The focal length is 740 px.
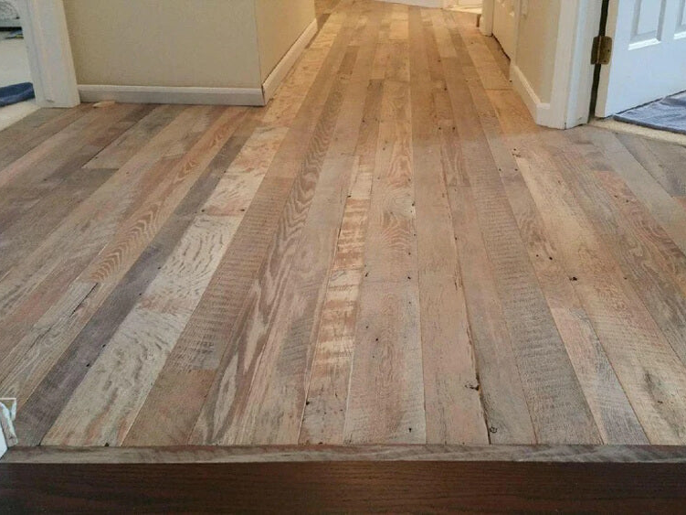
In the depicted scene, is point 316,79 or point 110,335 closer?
point 110,335

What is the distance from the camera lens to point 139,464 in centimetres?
108

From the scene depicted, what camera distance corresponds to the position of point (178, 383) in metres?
1.26

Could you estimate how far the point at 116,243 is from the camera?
5.92 feet

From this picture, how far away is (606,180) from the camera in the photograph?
2.13 meters

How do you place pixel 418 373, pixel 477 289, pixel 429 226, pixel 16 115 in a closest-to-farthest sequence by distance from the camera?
1. pixel 418 373
2. pixel 477 289
3. pixel 429 226
4. pixel 16 115

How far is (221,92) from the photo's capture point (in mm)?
3038

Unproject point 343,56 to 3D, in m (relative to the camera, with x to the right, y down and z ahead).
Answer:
(0.00, -1.09, 4.04)

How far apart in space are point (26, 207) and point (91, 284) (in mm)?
563

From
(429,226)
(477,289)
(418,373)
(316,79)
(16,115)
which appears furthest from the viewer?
(316,79)

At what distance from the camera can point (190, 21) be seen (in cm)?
297

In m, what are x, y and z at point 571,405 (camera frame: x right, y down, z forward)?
(0.36, 0.24, 1.17)

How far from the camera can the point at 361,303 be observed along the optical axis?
59.3 inches

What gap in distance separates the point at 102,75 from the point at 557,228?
6.86ft

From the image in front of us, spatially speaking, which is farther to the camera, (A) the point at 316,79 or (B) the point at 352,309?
(A) the point at 316,79

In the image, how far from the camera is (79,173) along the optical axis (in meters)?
2.29

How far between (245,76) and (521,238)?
64.5 inches

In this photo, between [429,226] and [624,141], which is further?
[624,141]

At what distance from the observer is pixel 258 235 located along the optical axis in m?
1.83

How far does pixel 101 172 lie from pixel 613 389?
1.67 m

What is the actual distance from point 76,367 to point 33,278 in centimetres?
41

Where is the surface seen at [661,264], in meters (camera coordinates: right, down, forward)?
(0.71, 0.02, 1.63)

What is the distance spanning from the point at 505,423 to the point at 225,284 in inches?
27.9
